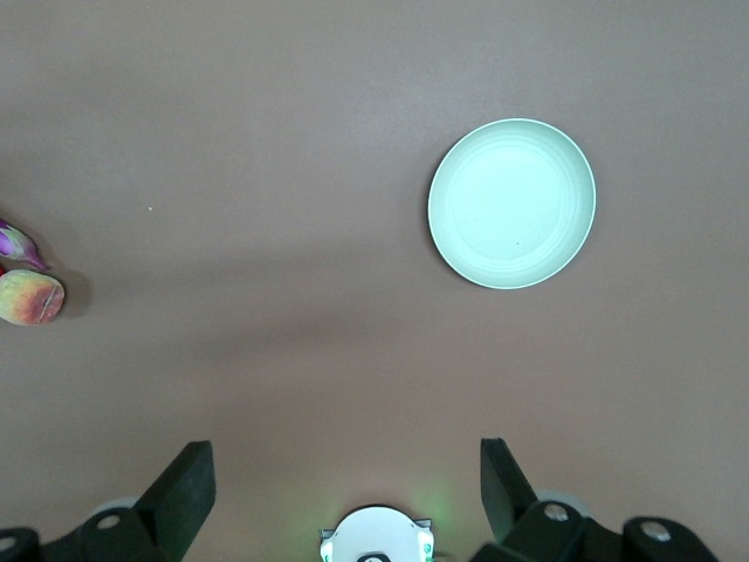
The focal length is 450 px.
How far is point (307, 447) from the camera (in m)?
0.710
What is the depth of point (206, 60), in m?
0.570
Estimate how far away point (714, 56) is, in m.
0.573
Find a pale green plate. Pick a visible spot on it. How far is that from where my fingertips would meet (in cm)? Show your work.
Where the fingertips would meet: at (347, 447), depth ≈ 16.4 cm
Pale green plate: at (513, 187), depth ≈ 61.1 cm
Ahead = object depth − fingertip depth = 61.1 − 16.4 = 44.7 cm
Right of the fingertips ≈ 19.5 cm
Down from the fingertips ≈ -18.8 cm
Total distance = √(ahead² + right² + down²) = √(44.7² + 19.5² + (-18.8)²) = 52.3 cm
